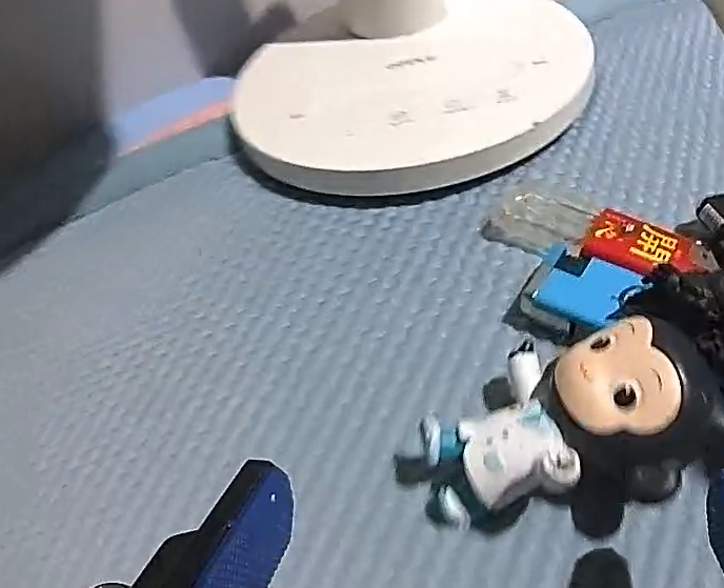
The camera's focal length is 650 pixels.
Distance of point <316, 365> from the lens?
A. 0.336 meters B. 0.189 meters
B
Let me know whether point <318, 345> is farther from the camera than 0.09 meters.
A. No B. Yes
B
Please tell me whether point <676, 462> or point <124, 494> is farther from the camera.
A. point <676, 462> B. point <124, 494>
B
